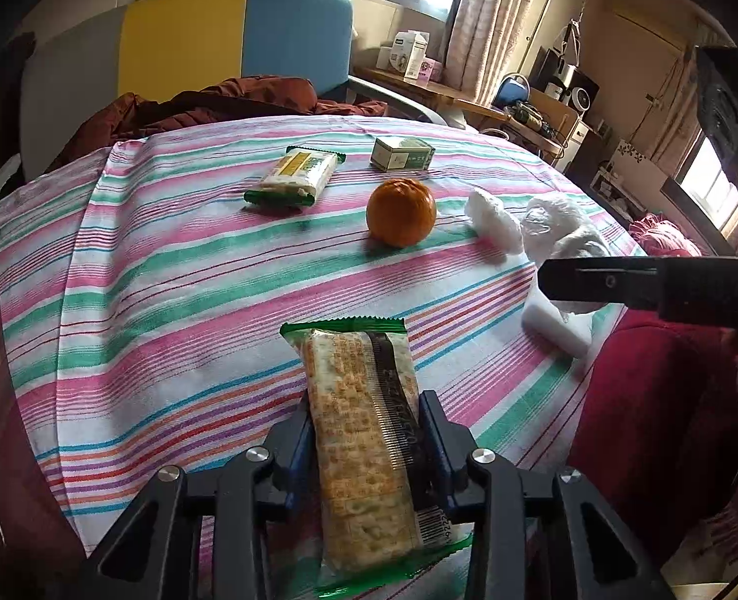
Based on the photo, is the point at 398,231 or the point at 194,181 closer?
the point at 398,231

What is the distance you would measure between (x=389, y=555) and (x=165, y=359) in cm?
12.7

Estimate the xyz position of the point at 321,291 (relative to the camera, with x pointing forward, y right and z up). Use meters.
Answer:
(0.171, -0.027, 0.005)

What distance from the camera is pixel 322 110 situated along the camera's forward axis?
1.656 feet

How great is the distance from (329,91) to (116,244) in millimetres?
955

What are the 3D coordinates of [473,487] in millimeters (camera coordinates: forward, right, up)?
(66, 28, -50)

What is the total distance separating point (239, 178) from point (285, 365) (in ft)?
0.632

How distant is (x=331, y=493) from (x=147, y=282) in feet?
0.509

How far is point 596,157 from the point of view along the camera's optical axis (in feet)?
6.034

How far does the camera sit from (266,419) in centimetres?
11.5

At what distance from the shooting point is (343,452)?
0.286ft

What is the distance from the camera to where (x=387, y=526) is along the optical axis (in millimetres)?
73

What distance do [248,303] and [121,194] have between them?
21.6 cm

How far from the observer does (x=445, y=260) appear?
22.2 centimetres

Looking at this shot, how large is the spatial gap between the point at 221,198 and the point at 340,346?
0.177 metres

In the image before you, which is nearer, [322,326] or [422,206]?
[322,326]

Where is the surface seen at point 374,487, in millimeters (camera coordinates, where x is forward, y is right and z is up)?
(81, 2, -58)

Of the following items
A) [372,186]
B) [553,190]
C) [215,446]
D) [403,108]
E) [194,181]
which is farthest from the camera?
[403,108]

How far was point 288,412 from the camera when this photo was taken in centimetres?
12.0

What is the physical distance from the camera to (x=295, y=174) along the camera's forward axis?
225 millimetres

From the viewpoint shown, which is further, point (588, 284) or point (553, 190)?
point (553, 190)

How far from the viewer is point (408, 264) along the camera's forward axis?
8.16 inches

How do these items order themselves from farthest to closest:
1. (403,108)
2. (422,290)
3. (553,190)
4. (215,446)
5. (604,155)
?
(604,155)
(403,108)
(553,190)
(422,290)
(215,446)
